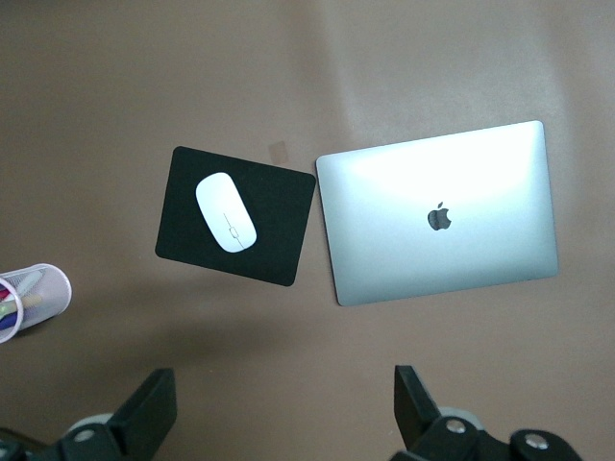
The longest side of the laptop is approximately 30.4 centimeters.
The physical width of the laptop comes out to 20.8 centimeters.
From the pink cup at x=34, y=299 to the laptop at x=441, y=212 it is 55.8 centimeters.
